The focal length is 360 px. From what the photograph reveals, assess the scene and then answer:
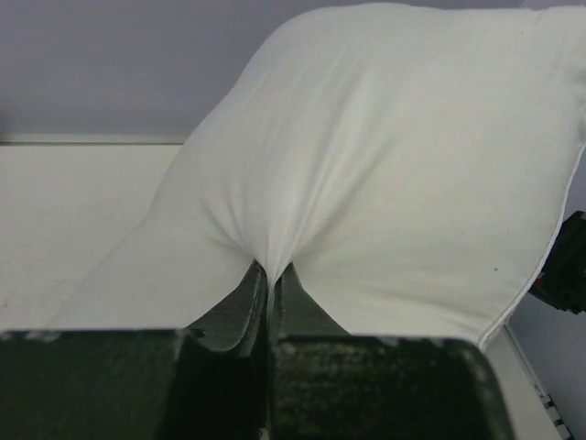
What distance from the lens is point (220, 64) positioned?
2.029 ft

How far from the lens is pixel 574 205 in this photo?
0.63 m

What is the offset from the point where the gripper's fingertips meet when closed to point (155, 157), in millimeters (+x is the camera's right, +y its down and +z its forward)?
(-252, -143, 528)

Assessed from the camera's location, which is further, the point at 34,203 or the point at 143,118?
the point at 143,118

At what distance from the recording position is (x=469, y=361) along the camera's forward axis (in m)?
0.03

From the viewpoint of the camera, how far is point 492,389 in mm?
30

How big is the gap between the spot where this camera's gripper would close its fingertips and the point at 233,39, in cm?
54.7

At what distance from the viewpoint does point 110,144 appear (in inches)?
26.70

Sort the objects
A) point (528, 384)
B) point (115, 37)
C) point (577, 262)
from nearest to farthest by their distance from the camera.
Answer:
1. point (577, 262)
2. point (115, 37)
3. point (528, 384)

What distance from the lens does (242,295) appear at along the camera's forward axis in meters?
0.10

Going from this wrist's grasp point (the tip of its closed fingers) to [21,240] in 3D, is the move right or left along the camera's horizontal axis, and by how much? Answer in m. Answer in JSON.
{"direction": "left", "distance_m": 0.394}

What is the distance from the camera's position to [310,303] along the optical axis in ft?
0.31

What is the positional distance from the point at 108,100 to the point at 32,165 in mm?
166

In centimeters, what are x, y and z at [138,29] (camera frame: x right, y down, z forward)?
(-22.7, -28.9, 53.1)

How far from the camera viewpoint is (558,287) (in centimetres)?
38.7

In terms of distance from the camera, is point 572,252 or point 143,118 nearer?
point 572,252

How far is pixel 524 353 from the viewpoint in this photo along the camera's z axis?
0.71 metres

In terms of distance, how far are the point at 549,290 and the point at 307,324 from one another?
16.37 inches

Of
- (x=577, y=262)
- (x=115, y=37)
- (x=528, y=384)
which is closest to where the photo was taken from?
(x=577, y=262)

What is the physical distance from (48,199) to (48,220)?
4.0cm

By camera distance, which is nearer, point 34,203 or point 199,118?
point 34,203

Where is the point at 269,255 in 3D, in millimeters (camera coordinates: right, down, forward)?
(-8, 12, 140)

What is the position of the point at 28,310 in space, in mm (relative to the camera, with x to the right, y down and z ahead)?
(-356, 117, 483)

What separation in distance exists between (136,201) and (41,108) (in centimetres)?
21.9

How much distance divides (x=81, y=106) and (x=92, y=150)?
76 mm

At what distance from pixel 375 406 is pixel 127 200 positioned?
65.3 cm

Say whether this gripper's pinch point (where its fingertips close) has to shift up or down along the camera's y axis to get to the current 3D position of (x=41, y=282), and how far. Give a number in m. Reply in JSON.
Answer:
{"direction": "down", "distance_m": 0.066}
